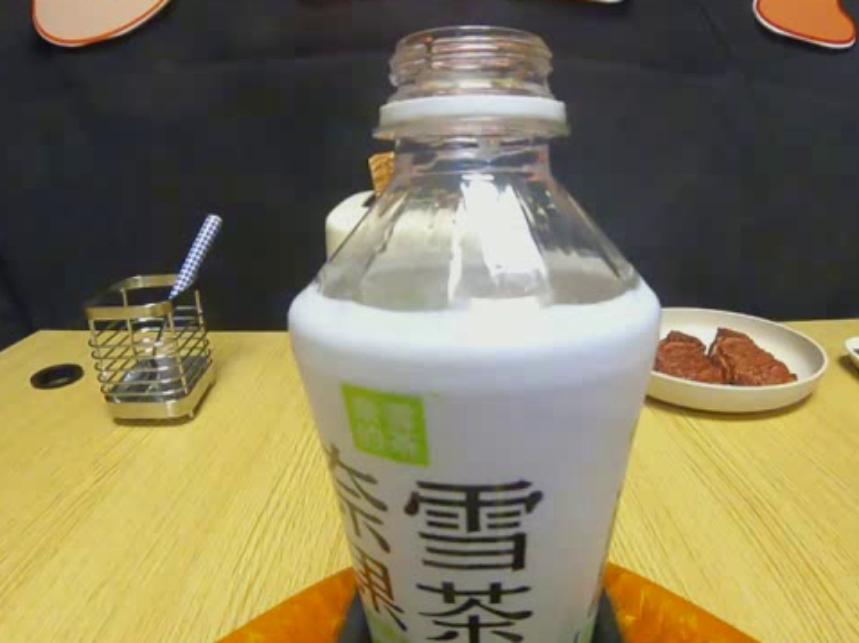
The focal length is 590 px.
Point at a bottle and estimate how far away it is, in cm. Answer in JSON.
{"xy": [471, 315], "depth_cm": 7.2}
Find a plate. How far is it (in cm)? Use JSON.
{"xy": [791, 345], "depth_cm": 44.3}
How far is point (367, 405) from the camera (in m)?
0.07
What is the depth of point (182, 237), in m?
0.54
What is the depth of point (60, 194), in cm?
50.7
